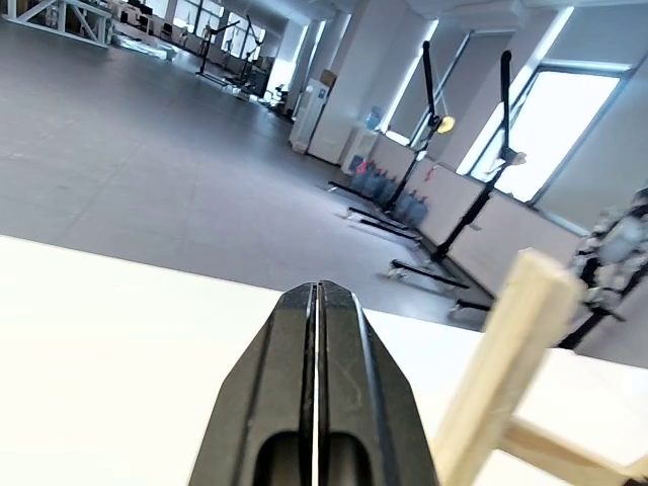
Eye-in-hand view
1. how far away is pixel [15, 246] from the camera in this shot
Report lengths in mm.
321mm.
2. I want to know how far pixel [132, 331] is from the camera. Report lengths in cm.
29.9cm.
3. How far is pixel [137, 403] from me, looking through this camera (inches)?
9.8in.
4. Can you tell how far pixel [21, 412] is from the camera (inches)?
8.2in.
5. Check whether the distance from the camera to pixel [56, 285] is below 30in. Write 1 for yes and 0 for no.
1
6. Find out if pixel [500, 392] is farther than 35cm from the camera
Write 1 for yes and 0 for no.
0
